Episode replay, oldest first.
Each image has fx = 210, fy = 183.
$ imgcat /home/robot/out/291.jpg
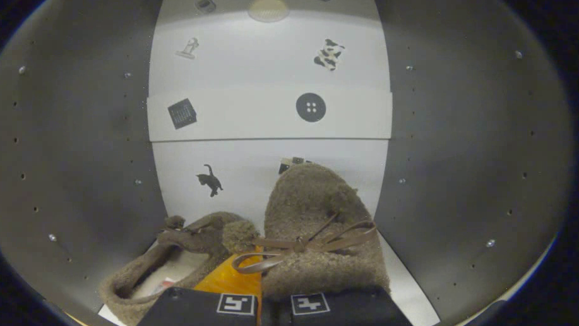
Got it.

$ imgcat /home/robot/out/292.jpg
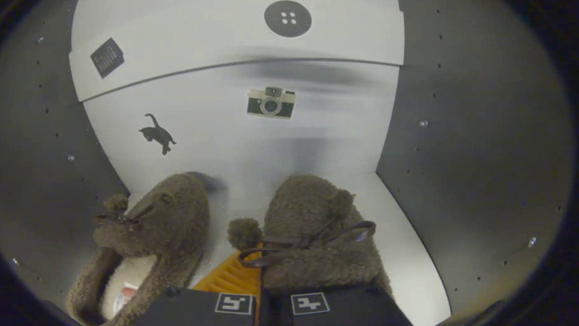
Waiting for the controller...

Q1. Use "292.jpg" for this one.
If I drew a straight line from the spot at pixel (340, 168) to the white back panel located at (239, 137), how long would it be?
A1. Best guess: 5.1 in.

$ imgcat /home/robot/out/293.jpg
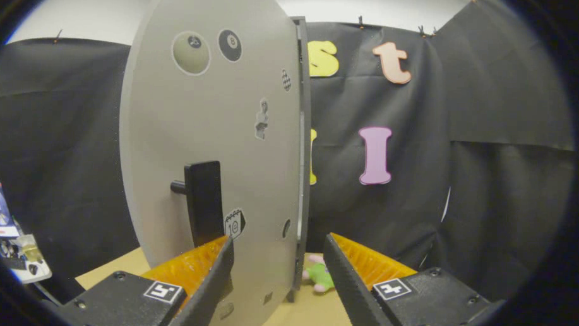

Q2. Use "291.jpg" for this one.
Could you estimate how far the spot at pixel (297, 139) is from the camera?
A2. The depth is 10.6 in.

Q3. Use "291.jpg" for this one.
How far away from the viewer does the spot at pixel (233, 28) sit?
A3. I'd estimate 8.7 in.

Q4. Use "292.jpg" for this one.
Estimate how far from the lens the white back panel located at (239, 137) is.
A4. Its depth is about 7.9 in.

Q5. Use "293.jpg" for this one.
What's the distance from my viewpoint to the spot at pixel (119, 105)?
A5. About 35.8 in.

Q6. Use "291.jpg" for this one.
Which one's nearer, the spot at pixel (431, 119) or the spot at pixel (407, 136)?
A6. The spot at pixel (431, 119) is closer.

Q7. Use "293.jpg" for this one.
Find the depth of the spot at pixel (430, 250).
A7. It's 36.8 in away.

